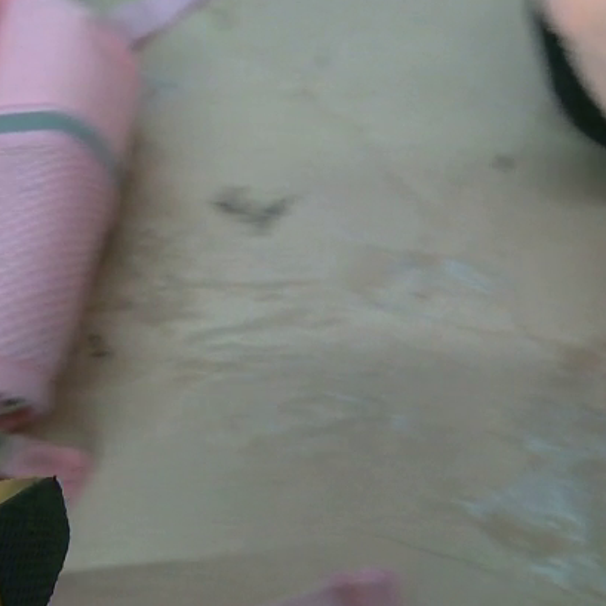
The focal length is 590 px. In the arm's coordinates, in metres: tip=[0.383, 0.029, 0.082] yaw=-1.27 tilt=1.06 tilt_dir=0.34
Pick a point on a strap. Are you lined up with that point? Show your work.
Strap: at (159, 11)
Where the gripper would land, going straight down: (367, 577)
Gap right in the image ≈ -0.105 m
Gap up in the image ≈ 0.266 m
Image right, in the arm's axes = (cos(yaw), sin(yaw)) = (cos(-1.27), sin(-1.27)) = (0.296, -0.955)
Image up, in the arm's axes = (-sin(yaw), cos(yaw)) = (0.955, 0.296)
Move = gap right × image right + gap up × image up = -0.105 × (0.296, -0.955) + 0.266 × (0.955, 0.296) = (0.223, 0.179) m
Goal = tip + move = (0.383, 0.029) + (0.223, 0.179) = (0.606, 0.208) m
Length of the move = √(0.223² + 0.179²) = 0.286 m
Lined up (within 0.02 m)? 0.286 ≥ 0.02, so no
